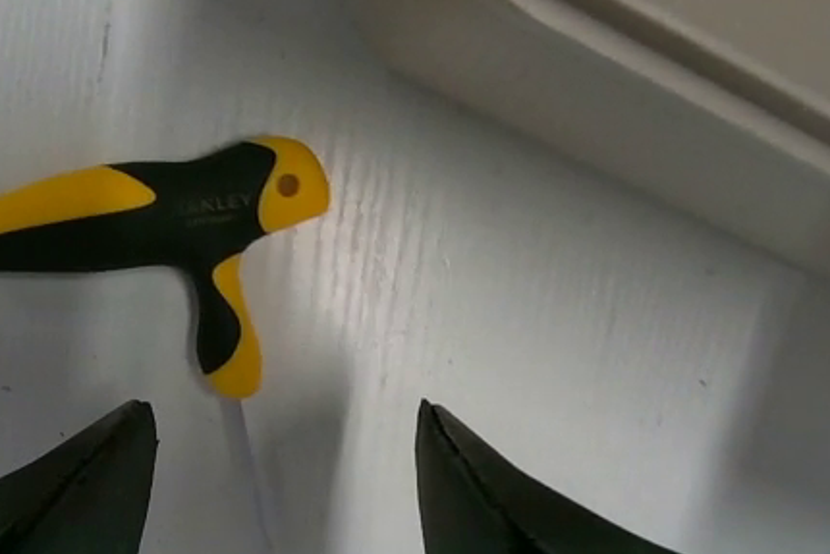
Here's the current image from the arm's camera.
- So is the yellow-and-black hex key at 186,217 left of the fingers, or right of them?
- Left.
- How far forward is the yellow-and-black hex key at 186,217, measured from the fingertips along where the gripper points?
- 0.037 m.
